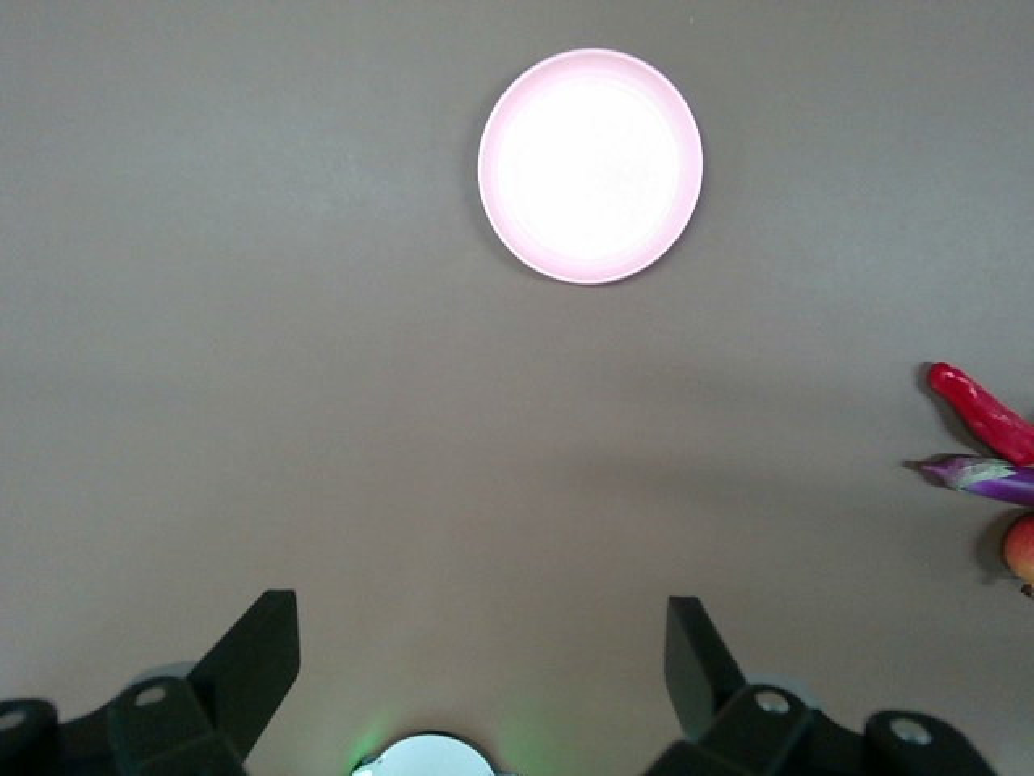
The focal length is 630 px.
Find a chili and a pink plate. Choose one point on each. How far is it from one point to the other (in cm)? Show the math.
Chili: at (986, 413), depth ≈ 58.7 cm
Pink plate: at (592, 165), depth ≈ 57.2 cm
Difference across the image ≈ 43.8 cm
Depth difference = 58.7 - 57.2 = 1.5 cm
Total distance = sqrt(difference across the image^2 + depth difference^2) = sqrt(43.8^2 + 1.5^2) = 43.8 cm
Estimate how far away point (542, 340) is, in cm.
61.0
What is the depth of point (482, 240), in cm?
59.3
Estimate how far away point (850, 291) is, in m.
0.593
